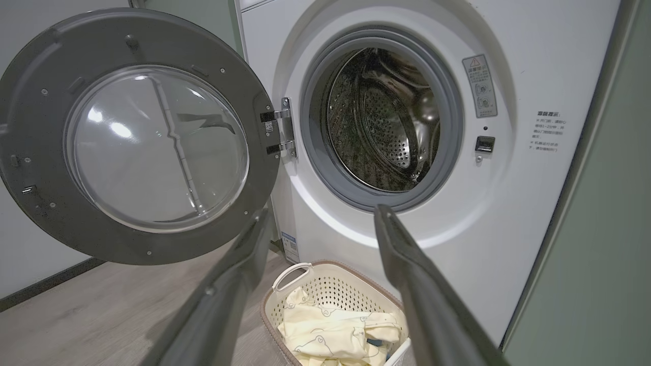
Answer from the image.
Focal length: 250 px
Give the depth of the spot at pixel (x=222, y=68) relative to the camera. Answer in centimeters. Depth: 43.3 centimeters.
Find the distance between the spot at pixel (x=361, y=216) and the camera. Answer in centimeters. Maybe 54.4 centimeters.
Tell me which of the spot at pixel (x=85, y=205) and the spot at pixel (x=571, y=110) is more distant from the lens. It would be the spot at pixel (x=85, y=205).
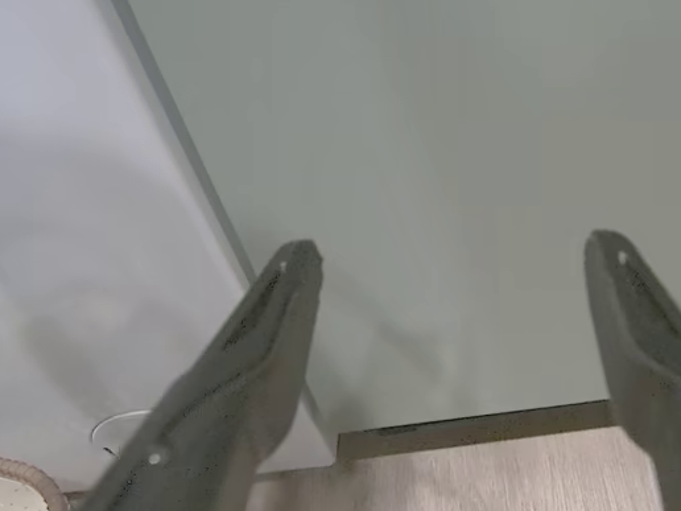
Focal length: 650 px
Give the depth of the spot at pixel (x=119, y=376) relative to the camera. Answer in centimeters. Depth: 44.0 centimeters.
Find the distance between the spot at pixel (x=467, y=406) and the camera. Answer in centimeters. Maybe 46.0 centimeters.
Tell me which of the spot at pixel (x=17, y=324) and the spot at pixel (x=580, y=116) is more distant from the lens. It would be the spot at pixel (x=17, y=324).
